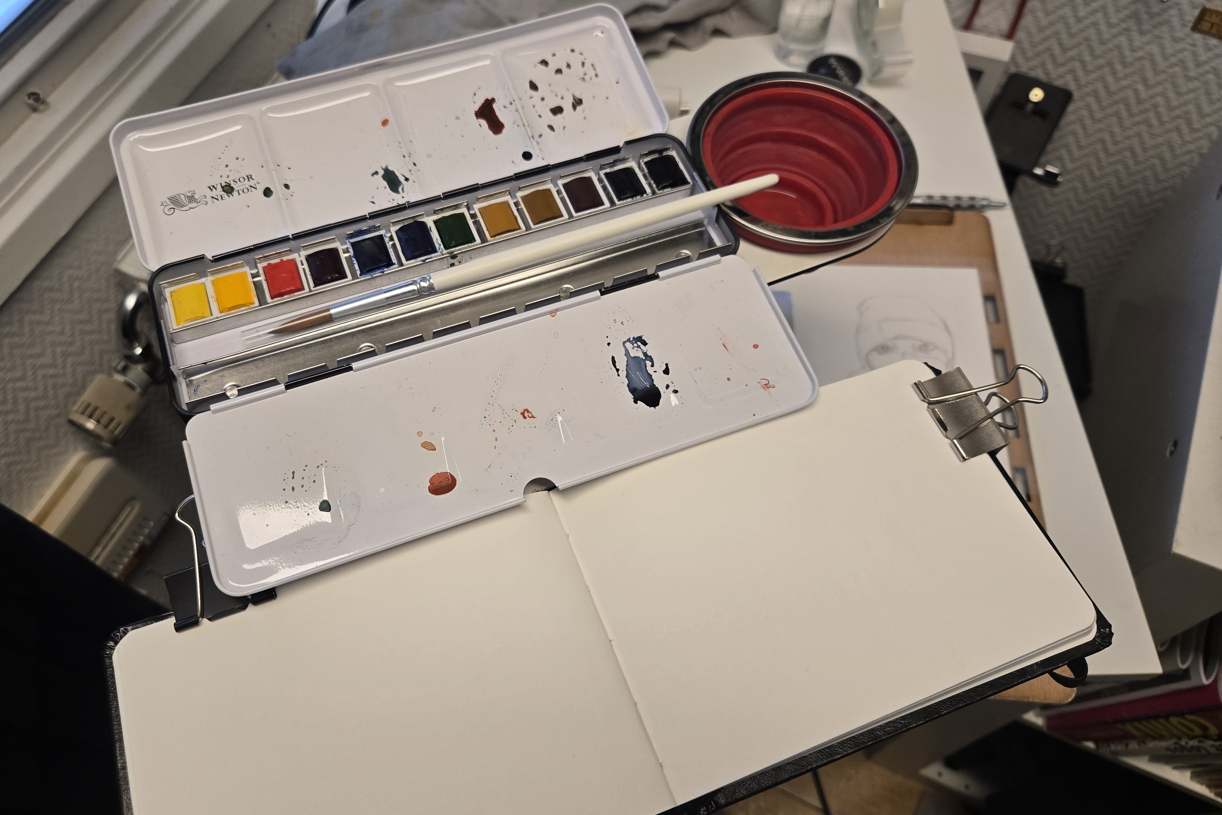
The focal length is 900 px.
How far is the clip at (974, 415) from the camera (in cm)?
32.6
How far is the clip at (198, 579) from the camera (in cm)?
30.5
